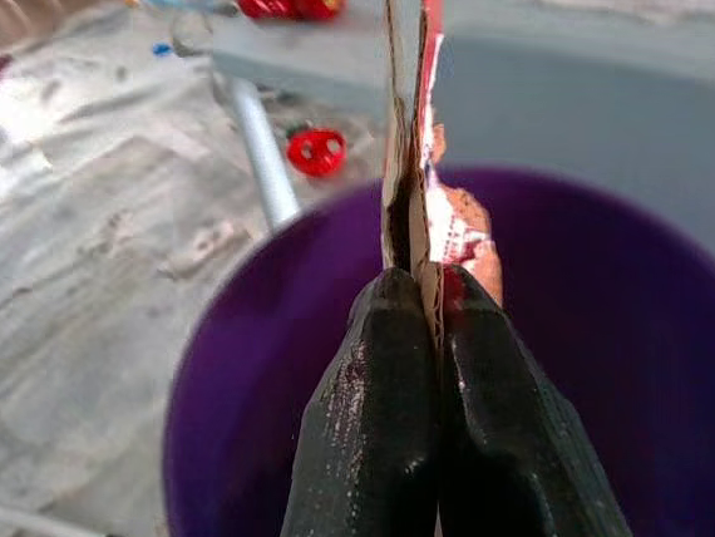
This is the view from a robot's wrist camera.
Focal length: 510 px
**Question:** Checking: how far is the spot at x=312, y=216 from my camera right now?
**Answer:** 29.9 cm.

**Question:** The spot at x=237, y=30 — depth?
**Answer:** 82.4 cm.

**Question:** Can you tell me whether the spot at x=645, y=146 or the spot at x=1, y=335 is closer to the camera?
**Answer:** The spot at x=645, y=146.

**Question:** Is the spot at x=243, y=361 nearer the camera than the spot at x=304, y=75, or is it the reverse?
**Answer:** The spot at x=243, y=361.

